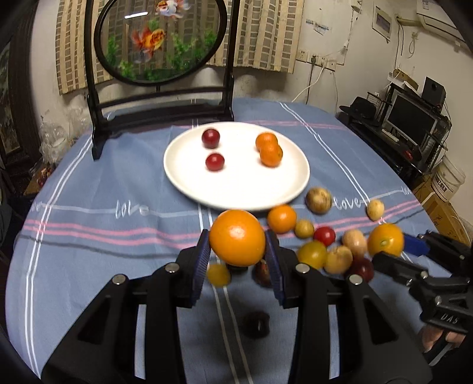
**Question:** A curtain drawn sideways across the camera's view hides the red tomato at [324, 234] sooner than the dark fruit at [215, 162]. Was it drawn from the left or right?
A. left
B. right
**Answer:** B

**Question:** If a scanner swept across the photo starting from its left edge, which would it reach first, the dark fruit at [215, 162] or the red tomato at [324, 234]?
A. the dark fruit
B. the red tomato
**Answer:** A

